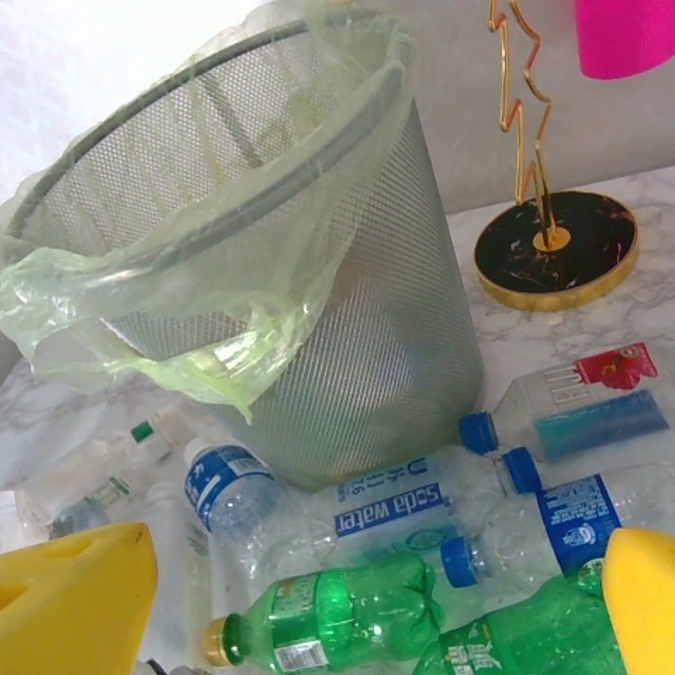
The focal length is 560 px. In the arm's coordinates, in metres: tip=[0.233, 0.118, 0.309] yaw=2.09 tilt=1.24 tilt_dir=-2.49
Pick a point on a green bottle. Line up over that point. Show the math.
Green bottle: pixel (335, 619)
Going straight down, the gripper lands: below the image
Offset right in the image ≈ -0.121 m
Offset up in the image ≈ 0.078 m
Image right, in the arm's axes = (cos(yaw), sin(yaw)) = (cos(2.09), sin(2.09)) = (-0.496, 0.868)
Image up, in the arm's axes = (-sin(yaw), cos(yaw)) = (-0.868, -0.496)
Move = offset right · image right + offset up · image up = -0.121 · (-0.496, 0.868) + 0.078 · (-0.868, -0.496) = (-0.008, -0.144) m
Goal = tip + move = (0.233, 0.118) + (-0.008, -0.144) = (0.225, -0.026) m
Length of the move = √((-0.008)² + (-0.144)²) = 0.144 m
Lined up to begin with (within 0.02 m)? 0.144 ≥ 0.02, so no
